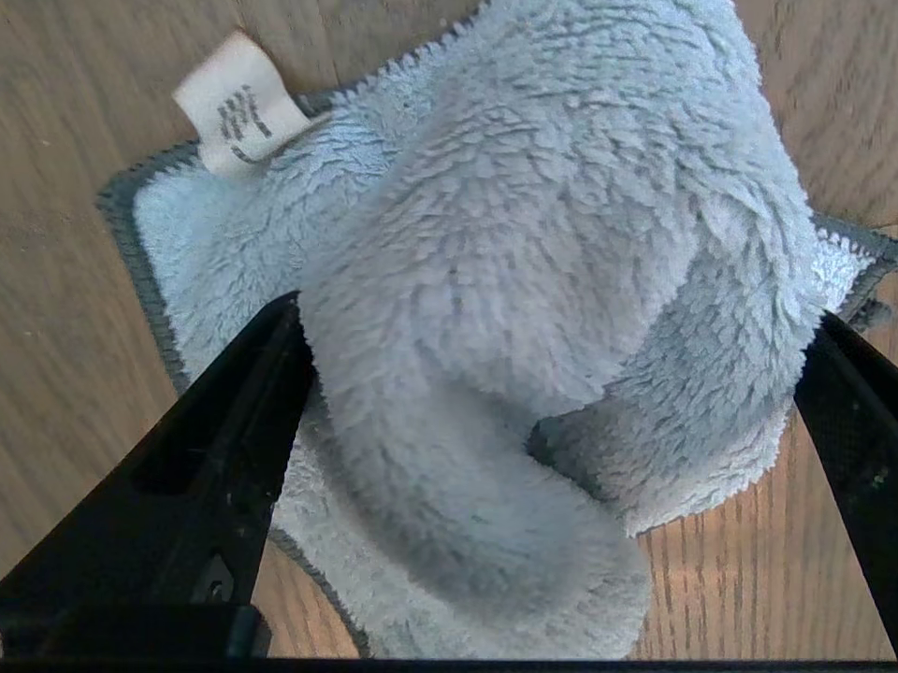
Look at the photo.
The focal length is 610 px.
Would you mind estimating how wide the white label near (239, 104) is?
A) 1.5 inches B) 0.8 inches
-> B
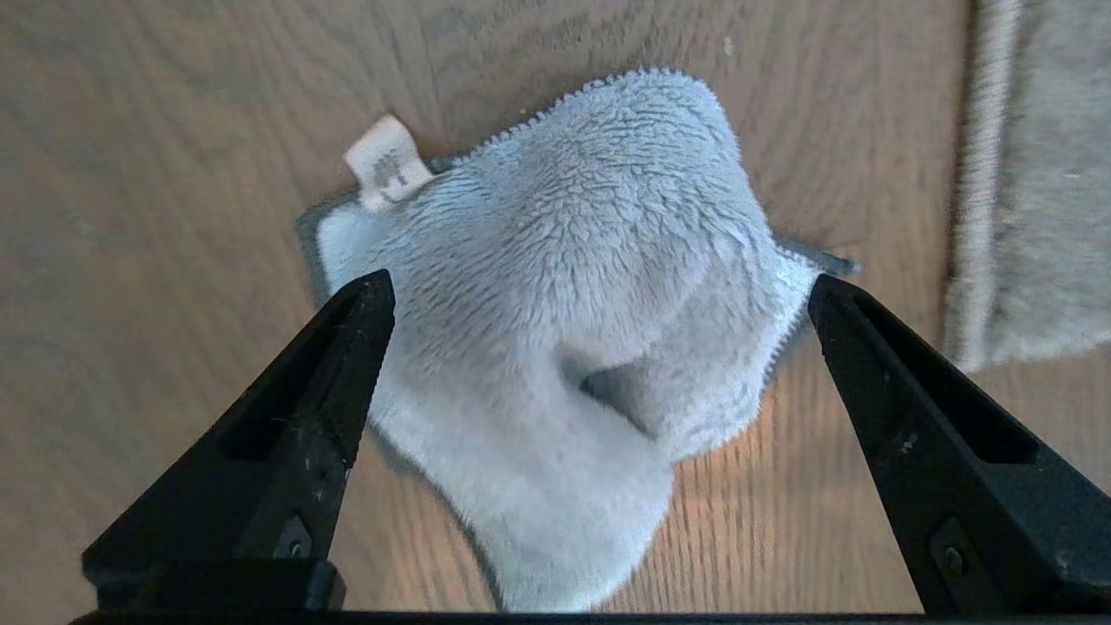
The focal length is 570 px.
Would you mind estimating how wide the small white tag near (387, 162) is?
-> 0.7 inches
